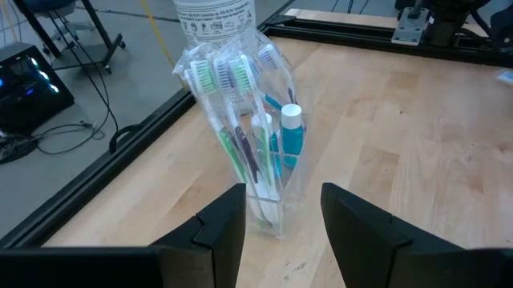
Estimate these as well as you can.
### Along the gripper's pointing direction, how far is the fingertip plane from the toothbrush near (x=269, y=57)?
Looks like 150 mm.

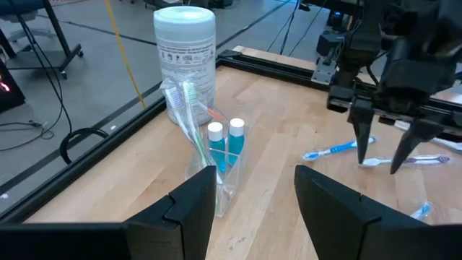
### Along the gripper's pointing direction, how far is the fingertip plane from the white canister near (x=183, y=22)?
Looks like 309 mm.

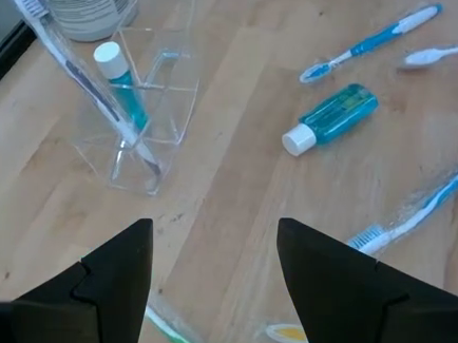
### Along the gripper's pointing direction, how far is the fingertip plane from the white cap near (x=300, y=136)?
Looks like 189 mm.

